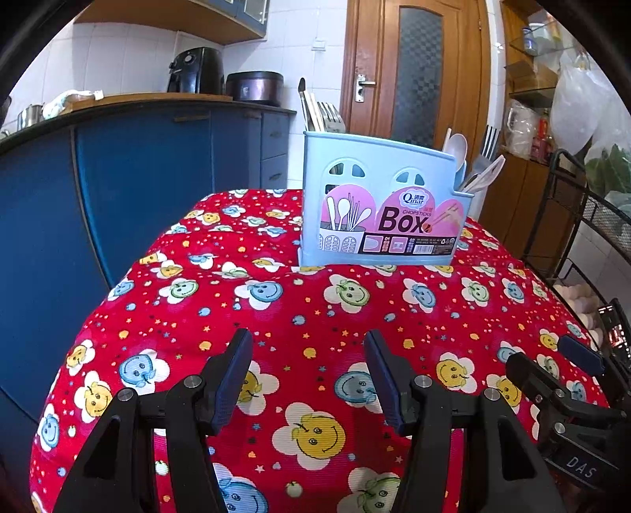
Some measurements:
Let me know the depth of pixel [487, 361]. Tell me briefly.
From the lens, pixel [487, 361] is about 151 mm away.
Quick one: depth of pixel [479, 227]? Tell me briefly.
The image puts pixel [479, 227] at a depth of 405 mm.
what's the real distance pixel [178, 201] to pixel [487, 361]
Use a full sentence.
The direct distance between pixel [178, 201] and pixel [487, 361] works out to 735 mm.
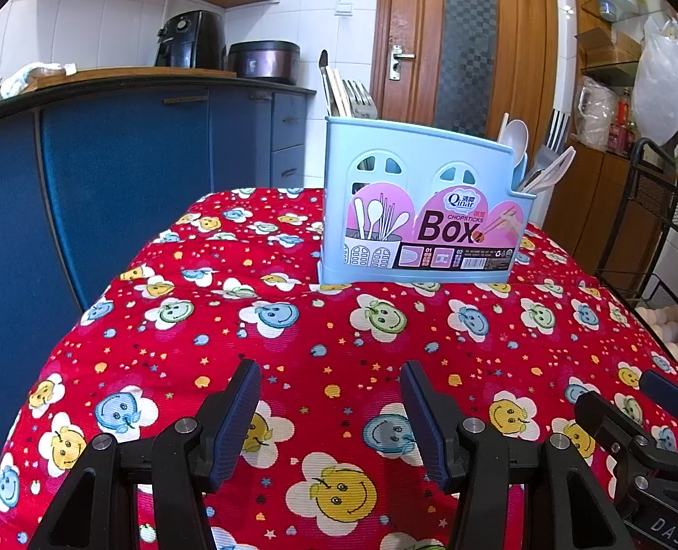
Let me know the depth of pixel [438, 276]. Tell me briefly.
From the lens, pixel [438, 276] is about 251 mm away.
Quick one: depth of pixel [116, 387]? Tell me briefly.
The image puts pixel [116, 387] at a depth of 134 mm.
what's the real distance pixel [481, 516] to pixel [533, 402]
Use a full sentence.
The direct distance between pixel [481, 516] and pixel [533, 402] works out to 147 mm.
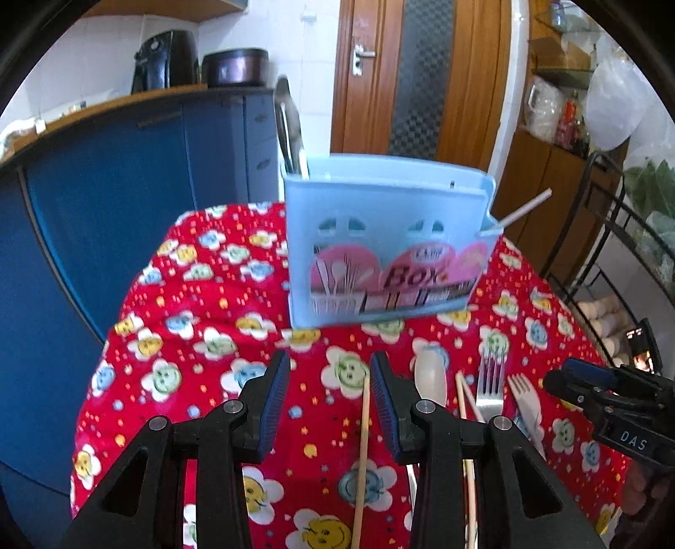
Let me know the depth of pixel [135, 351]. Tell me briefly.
From the lens, pixel [135, 351] is about 185 mm away.
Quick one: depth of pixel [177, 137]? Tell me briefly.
The image puts pixel [177, 137] at a depth of 503 mm.
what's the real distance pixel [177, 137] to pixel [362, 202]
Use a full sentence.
The direct distance between pixel [177, 137] and pixel [362, 202] works out to 644 mm.
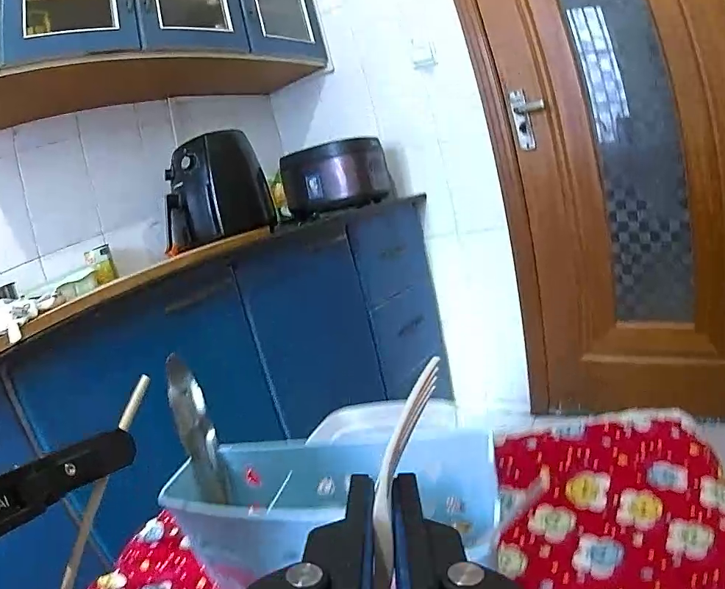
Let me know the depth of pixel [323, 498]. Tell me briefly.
From the lens, pixel [323, 498] is about 261 mm away.
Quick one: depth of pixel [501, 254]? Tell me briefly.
The image puts pixel [501, 254] at a depth of 1361 mm.
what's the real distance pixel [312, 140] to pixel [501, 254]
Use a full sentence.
The direct distance between pixel [312, 140] and pixel [501, 254] works out to 789 mm.
